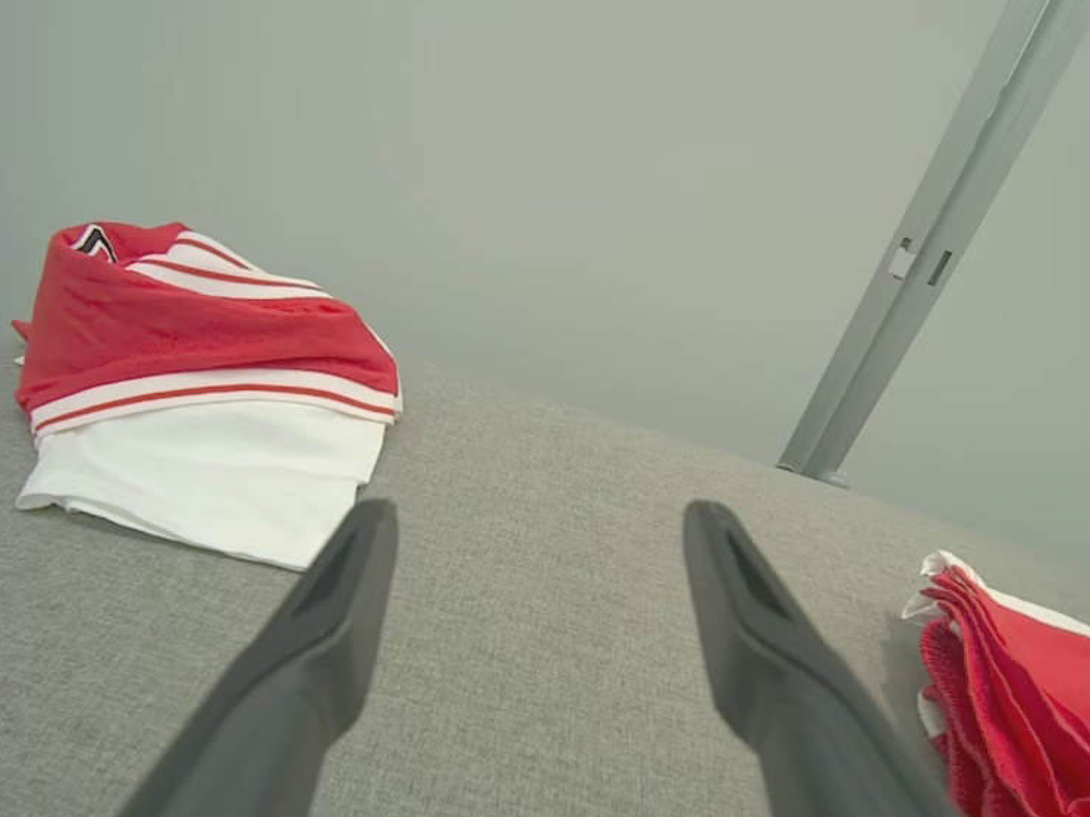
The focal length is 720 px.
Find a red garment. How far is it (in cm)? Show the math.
Location: (169, 326)
Edge pixels: (18, 331), (361, 318)
Span in the image = sqrt((361 - 18)**2 + (331 - 318)**2) = 343 px
Actual span ~ 14.8 cm
Distance from the camera = focal length * actual span / span in the image = 720 * 14.8 / 343 = 31.1 cm
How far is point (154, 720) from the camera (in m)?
0.204
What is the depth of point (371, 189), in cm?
64.1
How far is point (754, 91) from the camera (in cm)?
58.2
